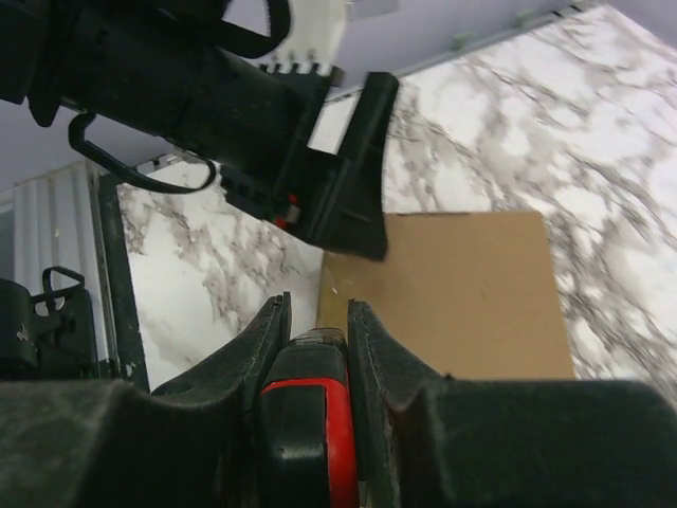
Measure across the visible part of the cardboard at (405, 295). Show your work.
Physical size ≈ 17.9 cm
Edges: (321, 295), (556, 295)
Size in the image = 556 − 321 = 235 px
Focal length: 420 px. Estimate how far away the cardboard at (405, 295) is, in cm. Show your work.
Depth = focal length × physical size / size in the image = 420 × 17.9 / 235 = 32.0 cm
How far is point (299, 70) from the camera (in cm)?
23.5
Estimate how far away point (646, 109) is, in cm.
47.1
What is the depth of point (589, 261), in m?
0.385
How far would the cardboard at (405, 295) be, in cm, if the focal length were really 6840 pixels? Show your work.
Depth = focal length × physical size / size in the image = 6840 × 17.9 / 235 = 521.0 cm
